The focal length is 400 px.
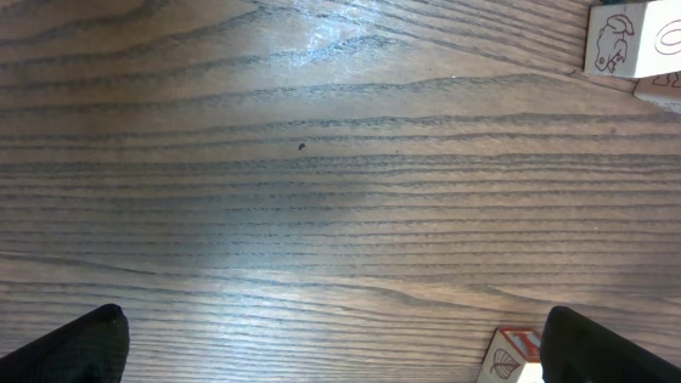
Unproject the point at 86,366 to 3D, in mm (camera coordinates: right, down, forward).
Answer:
(-48, 33, 73)

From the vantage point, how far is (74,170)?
15.8 cm

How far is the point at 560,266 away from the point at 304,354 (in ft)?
0.53

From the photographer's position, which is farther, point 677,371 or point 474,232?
point 474,232

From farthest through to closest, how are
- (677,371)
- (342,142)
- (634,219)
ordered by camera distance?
(634,219) > (342,142) > (677,371)

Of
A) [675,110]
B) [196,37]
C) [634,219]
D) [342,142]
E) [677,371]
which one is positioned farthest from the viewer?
[634,219]

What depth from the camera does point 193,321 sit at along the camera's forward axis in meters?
0.20

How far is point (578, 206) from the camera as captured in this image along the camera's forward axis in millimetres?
229

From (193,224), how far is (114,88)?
2.59 inches

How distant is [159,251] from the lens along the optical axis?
0.18 m

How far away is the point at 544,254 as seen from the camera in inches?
9.30

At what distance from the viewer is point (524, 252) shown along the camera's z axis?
0.761 ft

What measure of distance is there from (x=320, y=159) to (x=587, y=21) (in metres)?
0.14

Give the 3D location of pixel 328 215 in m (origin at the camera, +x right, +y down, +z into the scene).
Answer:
(-0.006, 0.012, 0.193)

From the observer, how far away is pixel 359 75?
172 millimetres

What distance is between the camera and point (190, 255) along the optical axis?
18.4cm

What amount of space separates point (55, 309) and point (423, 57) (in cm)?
20.4

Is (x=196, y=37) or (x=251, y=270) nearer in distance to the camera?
(x=196, y=37)

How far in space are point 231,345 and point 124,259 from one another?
7.2 centimetres

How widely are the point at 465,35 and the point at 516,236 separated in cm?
11.6

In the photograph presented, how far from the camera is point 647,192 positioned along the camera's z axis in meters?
0.24

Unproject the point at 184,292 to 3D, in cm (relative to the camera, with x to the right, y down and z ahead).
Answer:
(-7.6, 4.9, 19.0)

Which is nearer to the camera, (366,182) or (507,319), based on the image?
(366,182)
